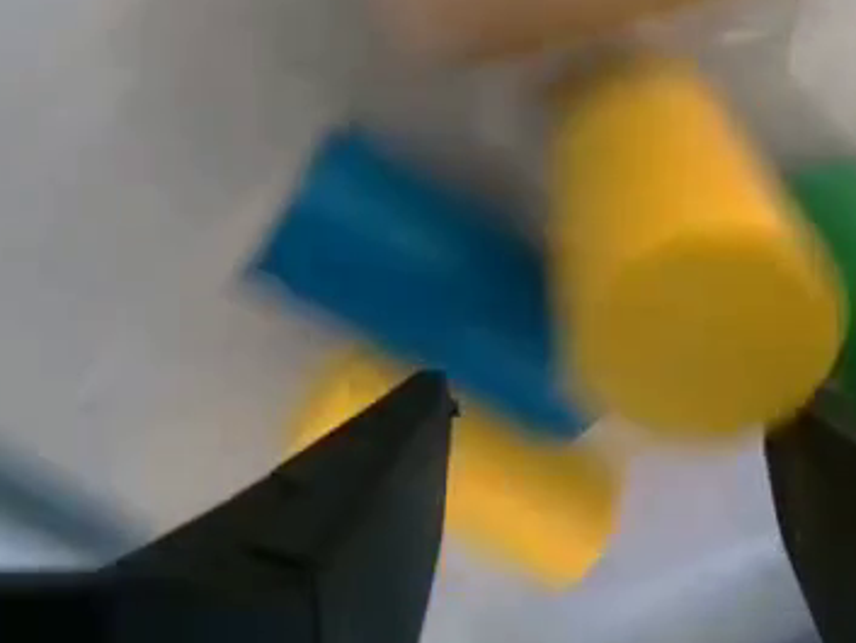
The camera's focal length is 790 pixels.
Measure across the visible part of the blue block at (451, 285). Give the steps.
Actual size ~ 3.1 cm
Edges: (409, 360), (495, 211)
Apparent size = sqrt((495 - 409)**2 + (360 - 211)**2) = 172 px
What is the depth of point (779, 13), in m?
0.131
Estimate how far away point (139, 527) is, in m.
0.197
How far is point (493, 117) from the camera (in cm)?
14.0
